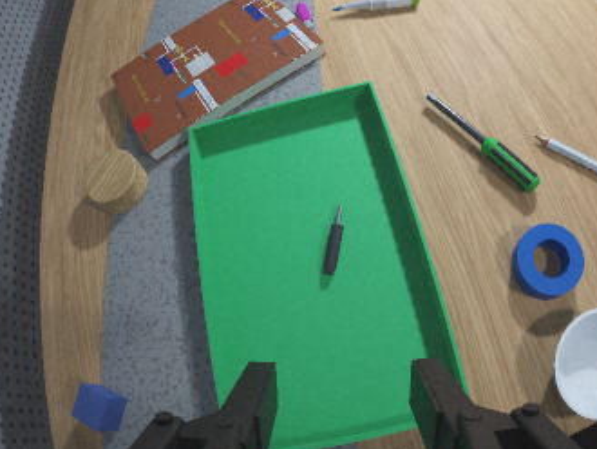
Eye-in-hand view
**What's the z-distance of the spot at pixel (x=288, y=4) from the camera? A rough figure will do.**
18 inches

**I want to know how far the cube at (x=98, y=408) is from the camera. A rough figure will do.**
12 inches

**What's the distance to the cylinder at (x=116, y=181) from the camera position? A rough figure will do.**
15 inches

